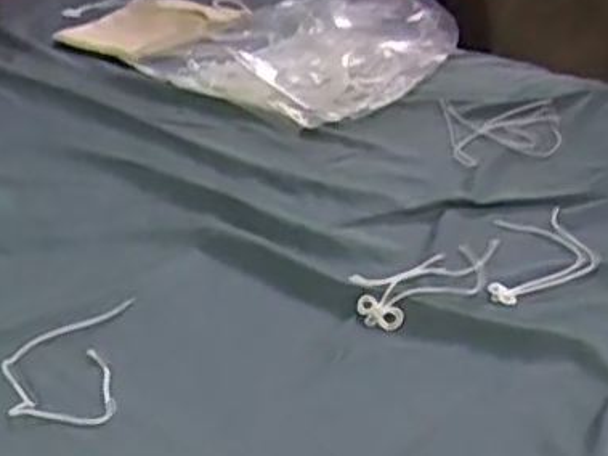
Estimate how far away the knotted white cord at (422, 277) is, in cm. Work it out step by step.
Edge pixels: (348, 281), (500, 240)
True size: about 11.9 cm
Size in pixels = sqrt((500 - 348)^2 + (281 - 240)^2) = 157 px
Focal length: about 930 px
Distance from the camera = focal length * true size / size in pixels = 930 * 11.9 / 157 = 70.5 cm
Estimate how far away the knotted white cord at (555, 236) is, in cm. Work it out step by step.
Edge pixels: (489, 298), (596, 254)
True size: about 9.4 cm
Size in pixels = sqrt((596 - 489)^2 + (298 - 254)^2) = 116 px
Distance from the camera = focal length * true size / size in pixels = 930 * 9.4 / 116 = 75.4 cm
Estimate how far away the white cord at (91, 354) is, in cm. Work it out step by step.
Edge pixels: (8, 416), (134, 298)
True size: about 11.3 cm
Size in pixels = sqrt((134 - 8)^2 + (416 - 298)^2) = 173 px
Distance from the camera = focal length * true size / size in pixels = 930 * 11.3 / 173 = 60.7 cm
